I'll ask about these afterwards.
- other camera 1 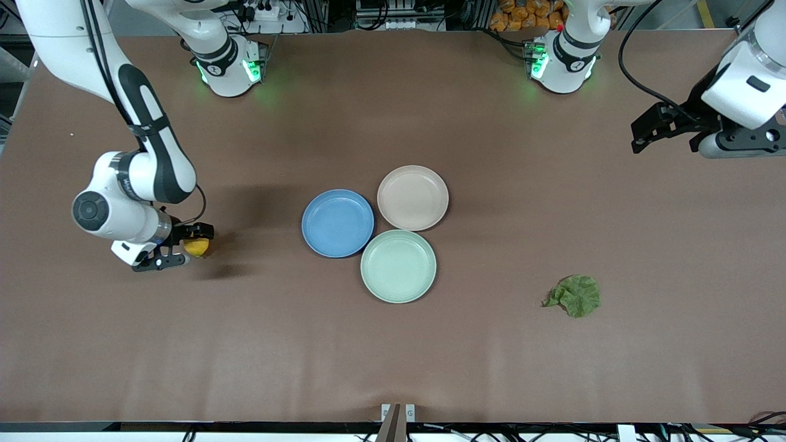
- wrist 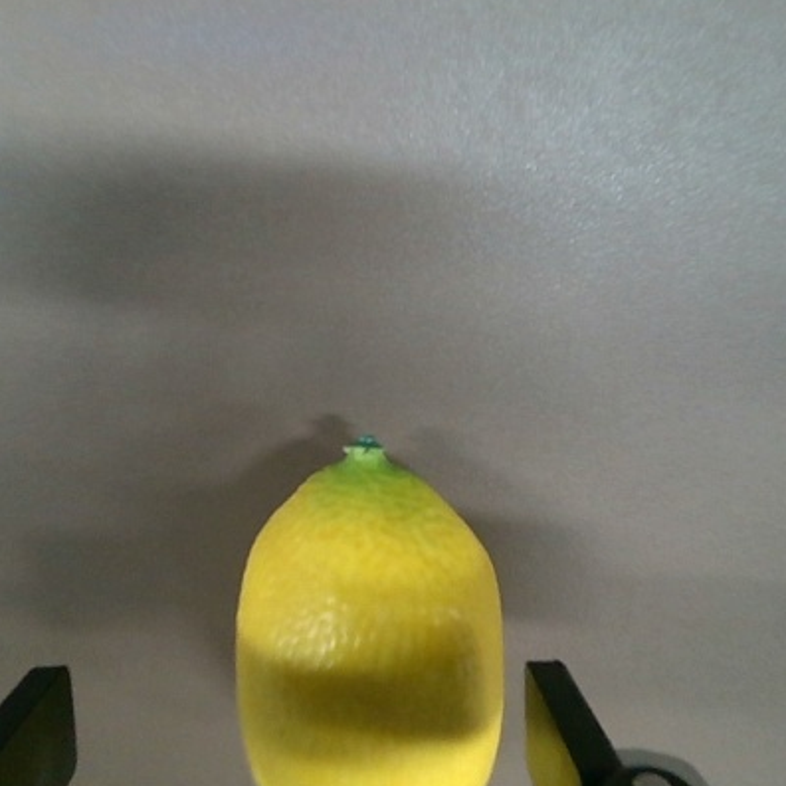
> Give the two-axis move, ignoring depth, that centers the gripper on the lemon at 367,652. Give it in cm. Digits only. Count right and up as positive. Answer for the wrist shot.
[+1.4, +1.3]
